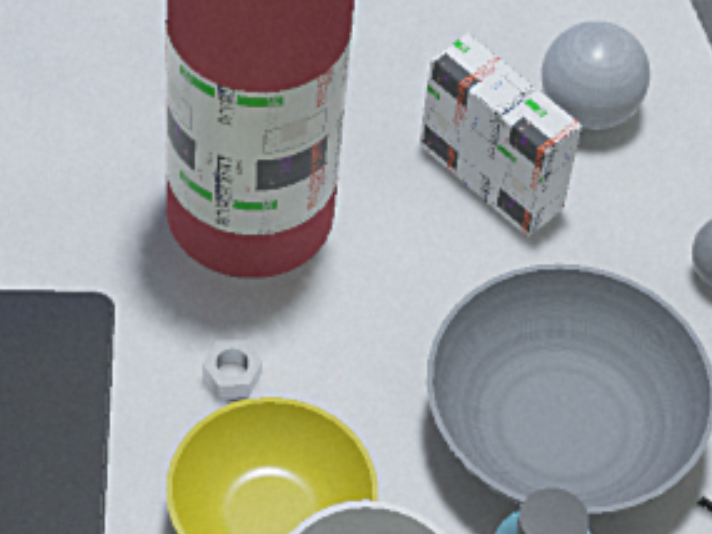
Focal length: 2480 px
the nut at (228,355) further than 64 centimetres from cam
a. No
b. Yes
b
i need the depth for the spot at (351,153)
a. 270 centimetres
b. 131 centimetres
b
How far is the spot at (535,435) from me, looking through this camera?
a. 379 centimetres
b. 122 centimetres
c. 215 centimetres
b
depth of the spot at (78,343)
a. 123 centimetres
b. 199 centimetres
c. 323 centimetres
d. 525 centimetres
a
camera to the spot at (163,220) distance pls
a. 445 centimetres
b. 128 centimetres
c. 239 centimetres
b
